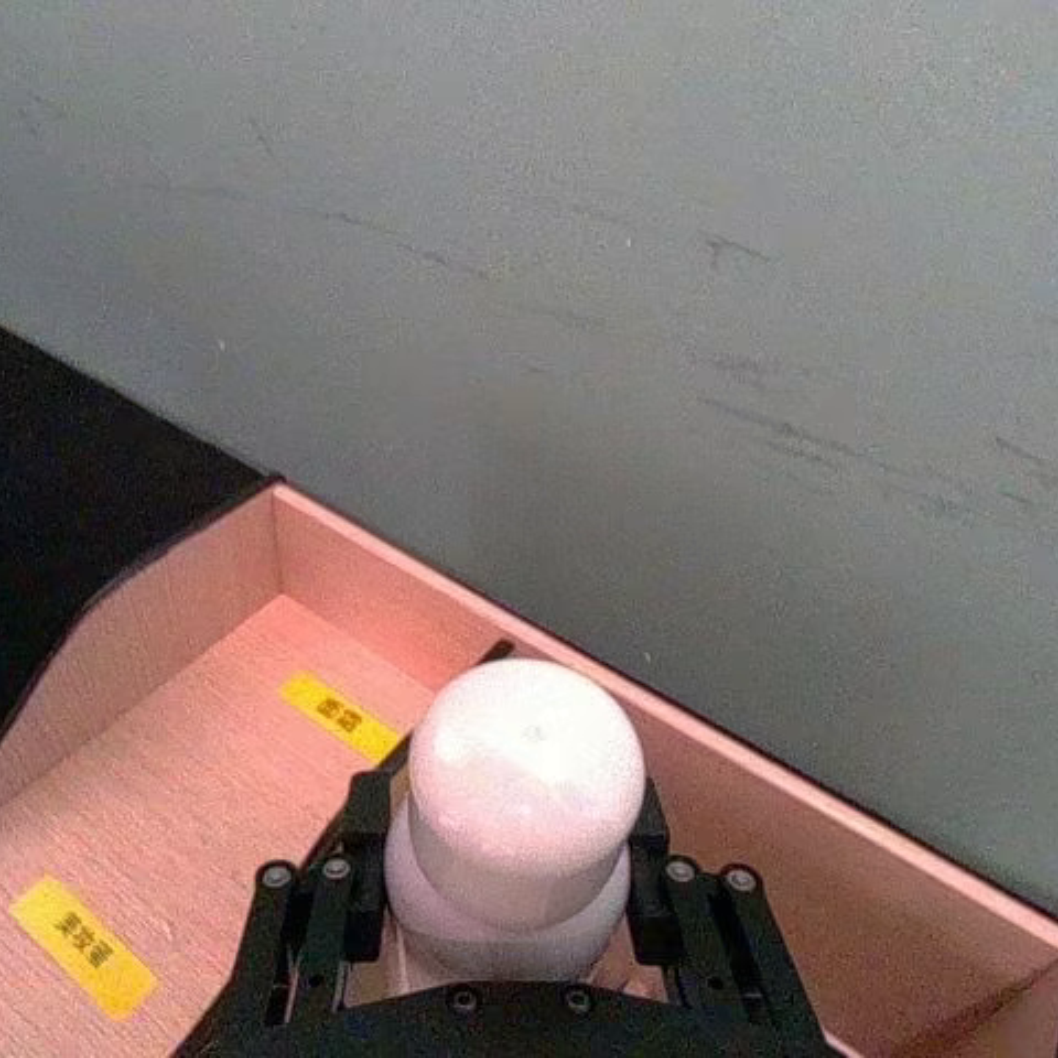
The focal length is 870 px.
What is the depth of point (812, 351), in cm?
29.7
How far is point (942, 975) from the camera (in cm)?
23.3
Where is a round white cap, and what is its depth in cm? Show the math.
Pixel: (523, 759)
Opposite edges: (465, 910), (570, 670)
Size in the image = sqrt((570 - 465)^2 + (910 - 670)^2) = 262 px
True size ≈ 3.7 cm
Depth = focal length * true size / size in the image = 870 * 3.7 / 262 = 12.3 cm
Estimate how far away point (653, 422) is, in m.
0.352
